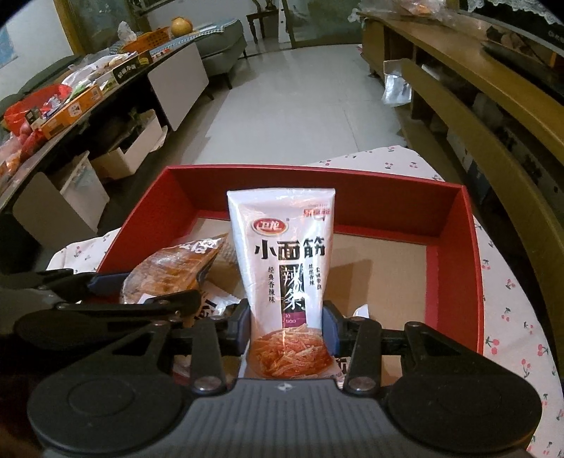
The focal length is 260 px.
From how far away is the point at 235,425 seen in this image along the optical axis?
4.2 cm

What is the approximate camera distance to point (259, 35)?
246.7 cm

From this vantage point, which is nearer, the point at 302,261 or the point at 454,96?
the point at 302,261

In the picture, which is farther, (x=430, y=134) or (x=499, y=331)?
(x=430, y=134)

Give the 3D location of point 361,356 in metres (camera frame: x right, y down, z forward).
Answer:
(0.022, 0.031, 0.068)

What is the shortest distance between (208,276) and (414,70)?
607 mm

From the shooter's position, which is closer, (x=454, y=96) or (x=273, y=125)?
(x=454, y=96)

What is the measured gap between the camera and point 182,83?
947mm

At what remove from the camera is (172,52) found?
811mm

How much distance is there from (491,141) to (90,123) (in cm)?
83.1

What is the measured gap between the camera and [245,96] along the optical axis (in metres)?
1.244

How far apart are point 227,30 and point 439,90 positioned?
1.387 m

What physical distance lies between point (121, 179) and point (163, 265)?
690mm

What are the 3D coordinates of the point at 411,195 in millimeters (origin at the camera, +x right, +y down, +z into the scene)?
(103, -41, 193)

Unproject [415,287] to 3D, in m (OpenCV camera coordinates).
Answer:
(0.113, 0.036, 0.203)

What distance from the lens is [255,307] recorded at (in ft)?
0.442

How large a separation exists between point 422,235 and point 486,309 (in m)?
0.095

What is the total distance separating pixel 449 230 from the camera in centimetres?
18.7

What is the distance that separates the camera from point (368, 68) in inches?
50.81

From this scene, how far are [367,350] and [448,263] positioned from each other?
156 millimetres

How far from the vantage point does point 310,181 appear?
0.704 ft

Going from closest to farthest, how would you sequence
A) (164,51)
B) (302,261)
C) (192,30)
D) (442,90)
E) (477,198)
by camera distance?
(302,261) → (442,90) → (477,198) → (164,51) → (192,30)

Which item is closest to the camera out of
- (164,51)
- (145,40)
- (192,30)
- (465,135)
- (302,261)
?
(302,261)
